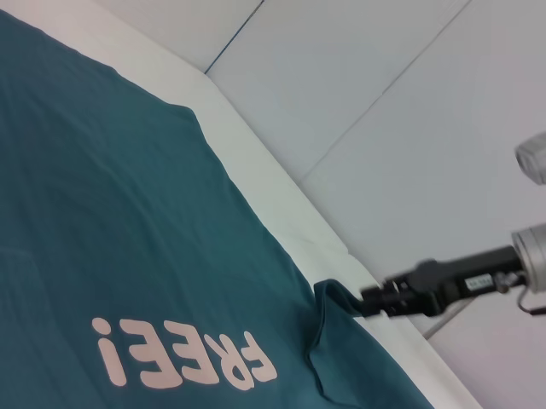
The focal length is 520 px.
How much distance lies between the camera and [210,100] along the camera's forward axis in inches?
40.89

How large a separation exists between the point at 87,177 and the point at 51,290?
15.6 cm

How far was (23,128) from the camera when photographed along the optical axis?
1.443 ft

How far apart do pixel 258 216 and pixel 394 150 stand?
34.8cm

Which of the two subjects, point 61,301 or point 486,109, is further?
point 486,109

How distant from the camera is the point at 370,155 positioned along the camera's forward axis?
37.86 inches

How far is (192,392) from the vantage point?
33.9 centimetres

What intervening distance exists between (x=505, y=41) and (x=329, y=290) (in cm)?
56.4

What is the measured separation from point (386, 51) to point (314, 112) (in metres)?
0.175

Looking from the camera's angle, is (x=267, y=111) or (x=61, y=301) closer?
(x=61, y=301)

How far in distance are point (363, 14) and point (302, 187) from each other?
352 millimetres

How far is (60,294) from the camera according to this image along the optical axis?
32.0 centimetres

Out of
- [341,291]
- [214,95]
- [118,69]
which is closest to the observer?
[341,291]

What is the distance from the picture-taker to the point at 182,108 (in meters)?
0.795

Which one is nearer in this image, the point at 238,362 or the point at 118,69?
the point at 238,362

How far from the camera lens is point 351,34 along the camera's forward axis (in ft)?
3.318

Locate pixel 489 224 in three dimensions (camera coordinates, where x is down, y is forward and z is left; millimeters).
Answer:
(26, 832, -352)

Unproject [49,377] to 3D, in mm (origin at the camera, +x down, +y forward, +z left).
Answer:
(87, 267, 110)

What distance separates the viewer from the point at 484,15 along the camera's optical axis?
0.869 m

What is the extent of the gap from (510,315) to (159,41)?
0.833 m

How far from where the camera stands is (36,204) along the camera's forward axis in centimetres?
37.2

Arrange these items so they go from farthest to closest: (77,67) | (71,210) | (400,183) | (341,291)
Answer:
(400,183), (77,67), (341,291), (71,210)

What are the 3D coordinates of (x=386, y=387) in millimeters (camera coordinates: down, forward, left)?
(182, 531, -122)
